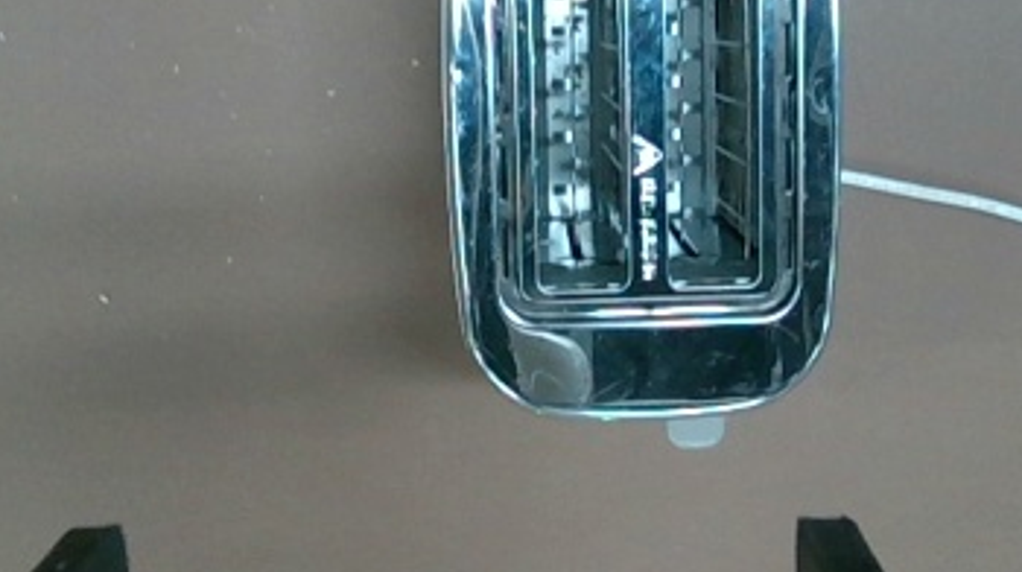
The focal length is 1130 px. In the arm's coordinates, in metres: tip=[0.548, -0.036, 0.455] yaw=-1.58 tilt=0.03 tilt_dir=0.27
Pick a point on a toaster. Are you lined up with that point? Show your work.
Toaster: pixel (643, 331)
Spot straight below the gripper: (511, 220)
Offset right in the picture ≈ 0.051 m
Offset up in the picture ≈ -0.046 m
Picture right, in the arm's axes = (cos(yaw), sin(yaw)) = (cos(-1.58), sin(-1.58)) = (-0.009, -1.000)
Picture up, in the arm's axes = (-sin(yaw), cos(yaw)) = (1.000, -0.009)
Move = offset right × picture right + offset up × picture up = 0.051 × (-0.009, -1.000) + (-0.046) × (1.000, -0.009) = (-0.046, -0.051) m
Target = tip + move = (0.548, -0.036) + (-0.046, -0.051) = (0.502, -0.087) m
Distance to move = √((-0.046)² + (-0.051)²) = 0.069 m
Lined up (within 0.02 m)? 0.069 ≥ 0.02, so no
